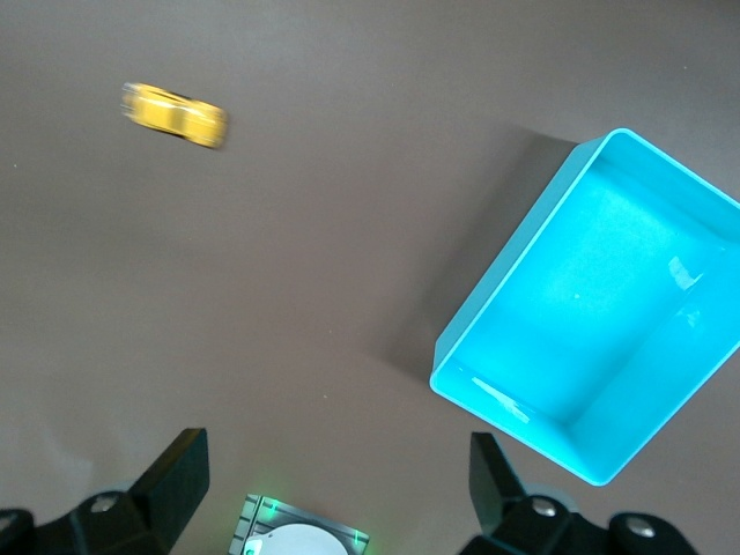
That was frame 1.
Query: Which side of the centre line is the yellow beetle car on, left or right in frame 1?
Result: Left.
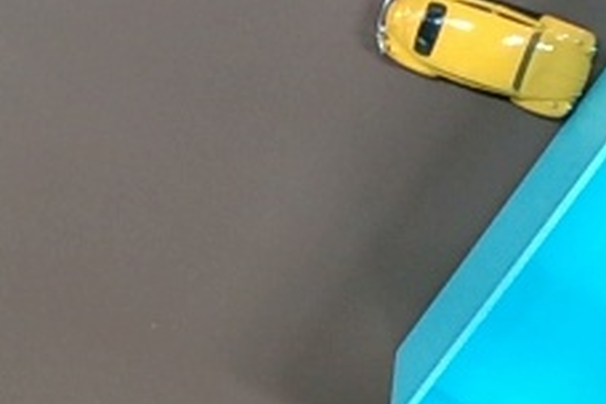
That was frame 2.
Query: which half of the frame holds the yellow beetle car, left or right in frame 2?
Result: Right.
